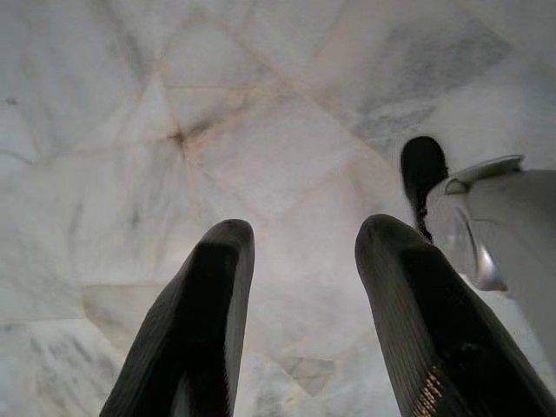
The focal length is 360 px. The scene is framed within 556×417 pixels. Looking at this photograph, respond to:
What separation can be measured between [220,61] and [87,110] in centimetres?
37.4

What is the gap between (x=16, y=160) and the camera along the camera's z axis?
0.916 m

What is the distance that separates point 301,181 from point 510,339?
612mm

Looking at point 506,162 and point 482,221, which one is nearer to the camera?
point 482,221

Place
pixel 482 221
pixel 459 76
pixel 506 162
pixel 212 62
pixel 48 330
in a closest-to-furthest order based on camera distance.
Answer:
1. pixel 482 221
2. pixel 506 162
3. pixel 459 76
4. pixel 212 62
5. pixel 48 330

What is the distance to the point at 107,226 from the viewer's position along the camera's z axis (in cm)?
85.9

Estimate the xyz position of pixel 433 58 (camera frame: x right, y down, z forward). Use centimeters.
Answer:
(25.2, -25.2, 58.6)

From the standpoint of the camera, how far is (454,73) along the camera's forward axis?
581 mm

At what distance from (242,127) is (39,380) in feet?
3.160

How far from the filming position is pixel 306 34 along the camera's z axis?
633mm

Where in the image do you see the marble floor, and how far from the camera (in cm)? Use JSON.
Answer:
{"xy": [261, 130], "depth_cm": 68.7}

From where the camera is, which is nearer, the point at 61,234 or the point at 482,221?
the point at 482,221

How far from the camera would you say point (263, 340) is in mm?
776

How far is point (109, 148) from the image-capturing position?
2.684 ft

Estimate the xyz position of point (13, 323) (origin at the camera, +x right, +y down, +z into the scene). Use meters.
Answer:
(-0.772, 0.327, 1.010)

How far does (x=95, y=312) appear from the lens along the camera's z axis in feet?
3.005

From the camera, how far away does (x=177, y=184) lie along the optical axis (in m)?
0.765

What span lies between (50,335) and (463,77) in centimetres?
117.0
